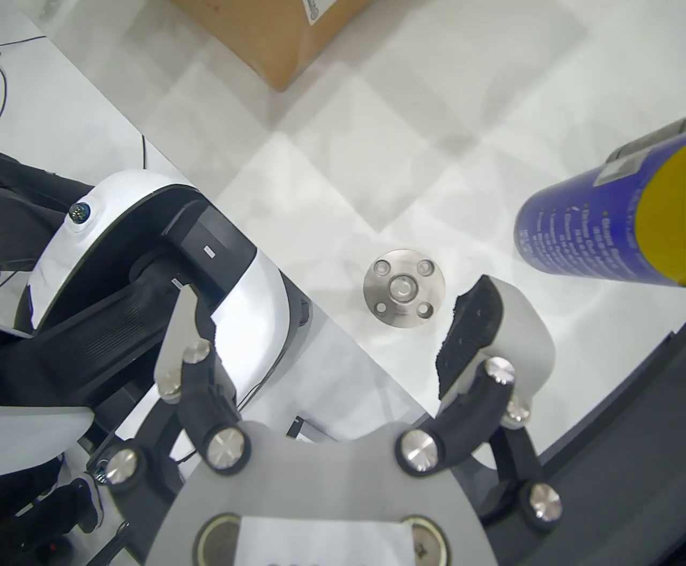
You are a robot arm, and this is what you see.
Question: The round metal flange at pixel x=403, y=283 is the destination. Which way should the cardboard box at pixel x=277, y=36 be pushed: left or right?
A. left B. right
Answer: B

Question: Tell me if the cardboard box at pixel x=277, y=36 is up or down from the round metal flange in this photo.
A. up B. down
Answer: A

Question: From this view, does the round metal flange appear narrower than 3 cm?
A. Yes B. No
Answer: B

